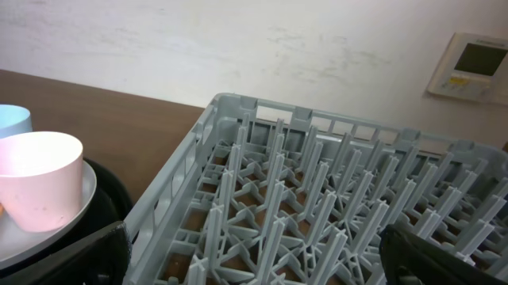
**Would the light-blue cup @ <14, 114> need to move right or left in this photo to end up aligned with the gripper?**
right

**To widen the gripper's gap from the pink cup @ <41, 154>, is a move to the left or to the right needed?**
right

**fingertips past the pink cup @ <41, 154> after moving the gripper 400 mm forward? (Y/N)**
Y

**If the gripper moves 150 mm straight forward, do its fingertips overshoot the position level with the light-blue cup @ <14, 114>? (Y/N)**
N

